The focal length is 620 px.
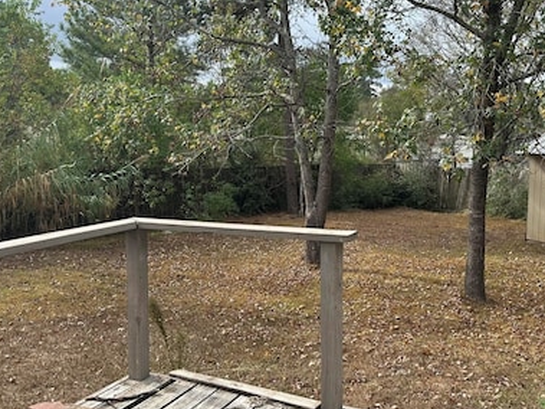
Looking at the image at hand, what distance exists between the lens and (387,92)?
19730mm

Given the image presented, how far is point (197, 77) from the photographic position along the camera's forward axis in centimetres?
956

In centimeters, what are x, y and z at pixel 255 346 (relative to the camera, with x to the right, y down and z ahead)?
(-15, 131, 573)

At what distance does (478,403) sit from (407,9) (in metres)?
4.16

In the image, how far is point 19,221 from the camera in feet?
30.5

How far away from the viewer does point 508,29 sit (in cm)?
626

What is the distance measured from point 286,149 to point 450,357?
788 centimetres

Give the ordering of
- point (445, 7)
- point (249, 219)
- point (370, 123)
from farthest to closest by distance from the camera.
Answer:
1. point (249, 219)
2. point (445, 7)
3. point (370, 123)

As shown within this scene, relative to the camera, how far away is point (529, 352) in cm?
549

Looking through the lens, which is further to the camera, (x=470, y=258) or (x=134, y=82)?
(x=134, y=82)

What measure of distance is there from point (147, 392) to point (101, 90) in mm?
6130

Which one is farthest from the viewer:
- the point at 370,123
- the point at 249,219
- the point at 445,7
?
the point at 249,219

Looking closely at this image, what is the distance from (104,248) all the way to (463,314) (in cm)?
587

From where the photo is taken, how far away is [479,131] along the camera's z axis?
6.27 m

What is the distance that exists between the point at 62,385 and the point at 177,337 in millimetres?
1196

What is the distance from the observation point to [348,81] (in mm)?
7971

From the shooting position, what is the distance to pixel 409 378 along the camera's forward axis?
4.95 meters

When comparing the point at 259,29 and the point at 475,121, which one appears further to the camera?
the point at 259,29

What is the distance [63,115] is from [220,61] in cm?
309

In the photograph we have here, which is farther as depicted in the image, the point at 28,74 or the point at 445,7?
the point at 28,74

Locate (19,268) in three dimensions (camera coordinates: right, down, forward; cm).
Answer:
(-342, 87, 860)

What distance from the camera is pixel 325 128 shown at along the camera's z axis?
8246 mm

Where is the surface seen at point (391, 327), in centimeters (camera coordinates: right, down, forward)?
(123, 126, 625)
